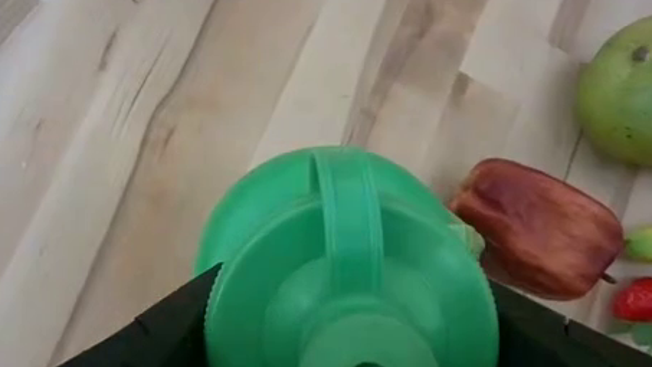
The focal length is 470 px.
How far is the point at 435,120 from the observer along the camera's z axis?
27.7 centimetres

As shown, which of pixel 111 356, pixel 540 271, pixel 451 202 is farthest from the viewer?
pixel 451 202

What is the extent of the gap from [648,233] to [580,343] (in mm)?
250

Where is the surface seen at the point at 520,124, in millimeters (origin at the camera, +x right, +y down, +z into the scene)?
(116, -35, 288)

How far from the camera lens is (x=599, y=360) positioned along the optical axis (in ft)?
0.207

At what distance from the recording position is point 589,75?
27.4cm

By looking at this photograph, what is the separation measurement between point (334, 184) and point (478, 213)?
0.575ft

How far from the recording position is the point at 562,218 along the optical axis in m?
0.223

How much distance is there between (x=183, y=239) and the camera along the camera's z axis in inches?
9.38

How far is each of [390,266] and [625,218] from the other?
28.5cm

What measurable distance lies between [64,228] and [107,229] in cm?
2.1

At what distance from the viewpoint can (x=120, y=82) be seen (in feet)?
0.790

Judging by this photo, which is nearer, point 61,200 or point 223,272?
point 223,272

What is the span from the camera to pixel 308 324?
6.6 cm

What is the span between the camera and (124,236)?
0.762ft

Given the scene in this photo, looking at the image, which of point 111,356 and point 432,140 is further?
point 432,140

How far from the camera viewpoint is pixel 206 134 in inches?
9.74

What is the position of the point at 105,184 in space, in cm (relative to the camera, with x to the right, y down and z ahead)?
(-11.4, 0.1, 23.3)

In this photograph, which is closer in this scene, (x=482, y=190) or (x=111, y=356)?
(x=111, y=356)

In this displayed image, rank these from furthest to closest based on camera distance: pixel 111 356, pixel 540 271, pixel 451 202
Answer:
pixel 451 202 > pixel 540 271 > pixel 111 356

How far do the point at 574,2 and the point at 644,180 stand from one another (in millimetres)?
120

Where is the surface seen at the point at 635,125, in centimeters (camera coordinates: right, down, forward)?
(16.2, -3.0, 25.4)

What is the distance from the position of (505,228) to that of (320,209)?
17.7 centimetres
